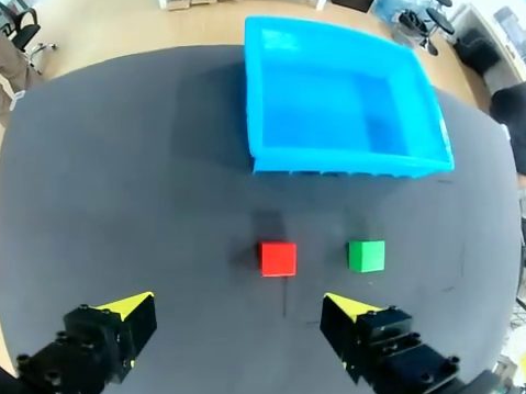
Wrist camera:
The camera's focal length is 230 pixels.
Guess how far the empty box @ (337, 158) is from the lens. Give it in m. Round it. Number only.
0.17
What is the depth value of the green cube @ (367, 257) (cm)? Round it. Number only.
20
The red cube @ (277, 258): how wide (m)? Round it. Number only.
0.03
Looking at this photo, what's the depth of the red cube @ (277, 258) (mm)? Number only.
198
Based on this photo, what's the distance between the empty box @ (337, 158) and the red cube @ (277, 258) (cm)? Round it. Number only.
10
